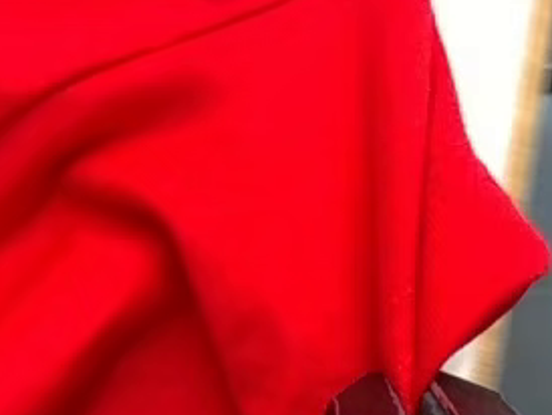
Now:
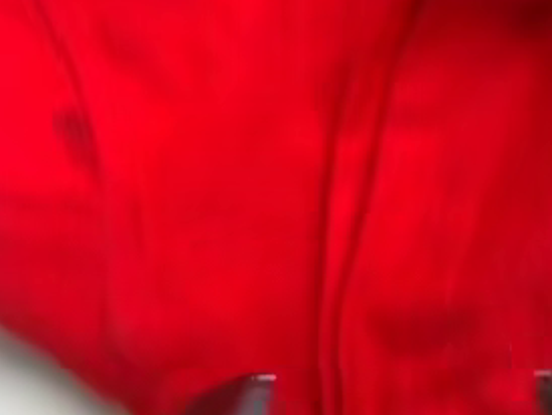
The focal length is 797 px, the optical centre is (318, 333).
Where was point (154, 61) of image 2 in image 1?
out of view
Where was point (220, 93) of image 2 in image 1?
out of view
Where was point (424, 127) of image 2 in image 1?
out of view
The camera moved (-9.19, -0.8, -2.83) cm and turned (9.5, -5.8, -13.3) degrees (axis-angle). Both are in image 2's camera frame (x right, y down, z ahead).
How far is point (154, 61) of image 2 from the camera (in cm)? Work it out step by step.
Same point in image 1: out of view, so can't triangulate
Depth ~ 11.9 cm
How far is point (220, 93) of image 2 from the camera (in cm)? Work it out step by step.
Same point in image 1: out of view, so can't triangulate
Depth ~ 12.1 cm
